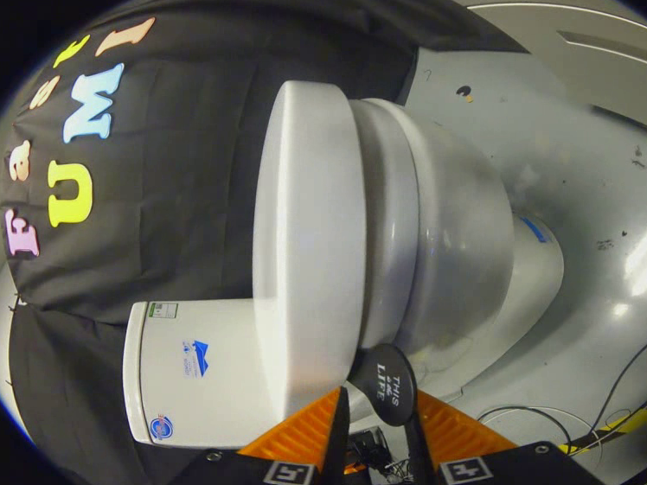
1. Does the tank located at (197, 375) appear closer to the camera than pixel (334, 452) in this picture?
nope
2. Pixel (506, 358) closer than 300 millimeters to the lens?
nope
3. Depth reading at pixel (218, 156), in millimeters? No need to be exact.
917 millimeters
